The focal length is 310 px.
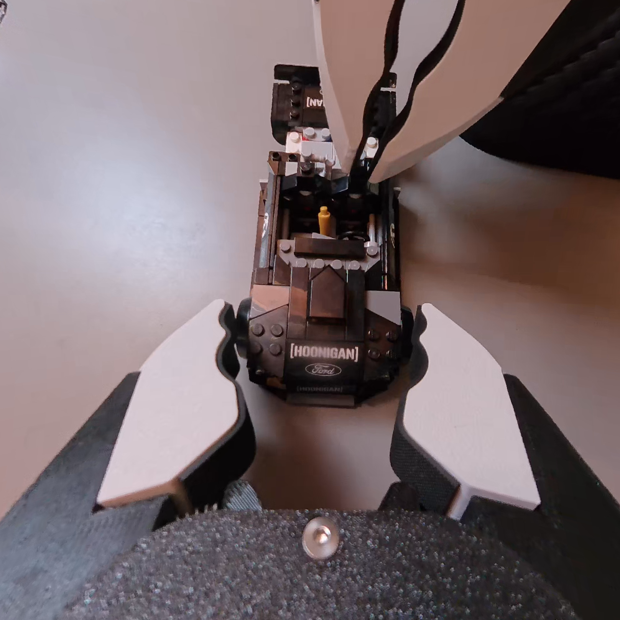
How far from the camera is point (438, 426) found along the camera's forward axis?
2.73 inches

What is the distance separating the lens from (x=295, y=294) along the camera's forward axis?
13.2 cm

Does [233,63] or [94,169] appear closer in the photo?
[94,169]

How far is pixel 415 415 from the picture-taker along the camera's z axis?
0.238 feet

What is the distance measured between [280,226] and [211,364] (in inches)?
3.34

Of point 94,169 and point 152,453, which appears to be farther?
point 94,169

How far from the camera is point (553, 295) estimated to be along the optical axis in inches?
6.37

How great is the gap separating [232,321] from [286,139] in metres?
0.103

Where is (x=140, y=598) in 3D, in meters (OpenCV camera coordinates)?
(-0.023, 0.040, 0.042)

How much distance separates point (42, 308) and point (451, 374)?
192 millimetres

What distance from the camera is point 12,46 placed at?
21.4 cm

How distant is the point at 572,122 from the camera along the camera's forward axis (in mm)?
172

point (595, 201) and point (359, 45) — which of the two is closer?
point (359, 45)

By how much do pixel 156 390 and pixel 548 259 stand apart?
20.1 centimetres

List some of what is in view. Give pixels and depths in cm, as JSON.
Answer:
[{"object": "yellow lever", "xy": [323, 218], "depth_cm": 14.8}, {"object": "grey table", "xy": [118, 196], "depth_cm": 18.3}, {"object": "black lego car", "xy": [327, 307], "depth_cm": 12.6}]

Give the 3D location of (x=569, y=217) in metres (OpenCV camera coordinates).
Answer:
(0.152, -0.054, 0.176)

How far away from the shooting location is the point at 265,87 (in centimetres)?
20.5

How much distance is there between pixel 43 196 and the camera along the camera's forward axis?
0.183 metres
